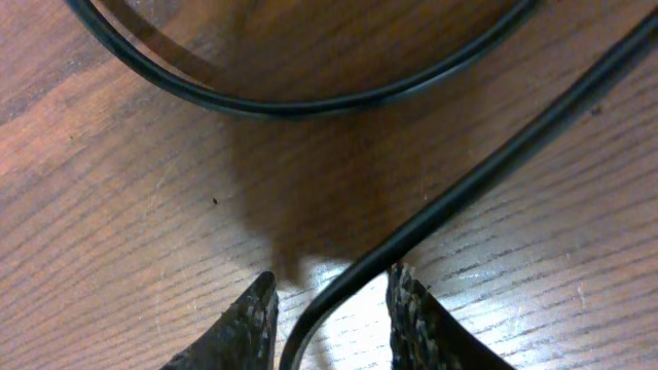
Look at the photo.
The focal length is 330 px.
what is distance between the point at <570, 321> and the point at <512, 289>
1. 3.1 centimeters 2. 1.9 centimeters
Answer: 2. 1.9 centimeters
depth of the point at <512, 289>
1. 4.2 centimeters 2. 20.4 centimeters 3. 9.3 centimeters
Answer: 3. 9.3 centimeters
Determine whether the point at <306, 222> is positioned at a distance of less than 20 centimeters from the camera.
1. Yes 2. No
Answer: 1. Yes
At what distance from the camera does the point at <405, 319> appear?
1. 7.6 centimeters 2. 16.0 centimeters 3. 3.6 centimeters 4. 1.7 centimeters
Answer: 1. 7.6 centimeters
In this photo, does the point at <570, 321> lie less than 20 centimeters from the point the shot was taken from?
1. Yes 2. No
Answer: 1. Yes
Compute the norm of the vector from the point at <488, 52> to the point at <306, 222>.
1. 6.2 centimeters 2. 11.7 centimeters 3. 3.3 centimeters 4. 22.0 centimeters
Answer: 1. 6.2 centimeters
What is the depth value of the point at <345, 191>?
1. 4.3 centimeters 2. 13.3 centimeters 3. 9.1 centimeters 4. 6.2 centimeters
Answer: 3. 9.1 centimeters
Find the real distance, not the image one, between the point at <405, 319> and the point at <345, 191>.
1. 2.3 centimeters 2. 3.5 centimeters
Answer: 2. 3.5 centimeters
